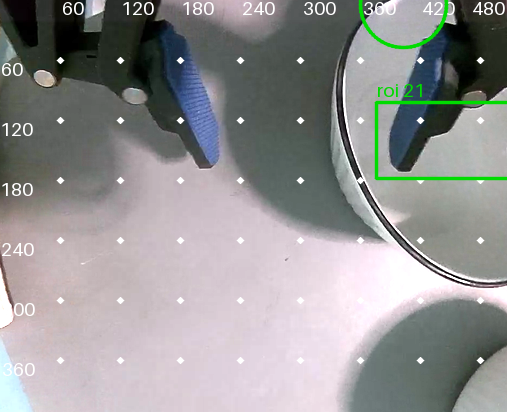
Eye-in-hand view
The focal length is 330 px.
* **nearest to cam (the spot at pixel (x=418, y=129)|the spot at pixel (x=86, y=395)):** The spot at pixel (x=418, y=129).
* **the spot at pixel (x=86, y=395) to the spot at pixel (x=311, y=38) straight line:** 21.1 cm.
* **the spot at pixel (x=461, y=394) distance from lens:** 12.8 cm.
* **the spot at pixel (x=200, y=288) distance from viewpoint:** 13.9 cm.
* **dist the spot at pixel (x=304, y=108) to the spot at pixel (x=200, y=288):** 9.2 cm.
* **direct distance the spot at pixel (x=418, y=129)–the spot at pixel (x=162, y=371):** 14.2 cm.
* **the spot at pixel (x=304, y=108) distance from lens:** 14.6 cm.
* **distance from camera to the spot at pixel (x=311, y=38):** 15.0 cm.
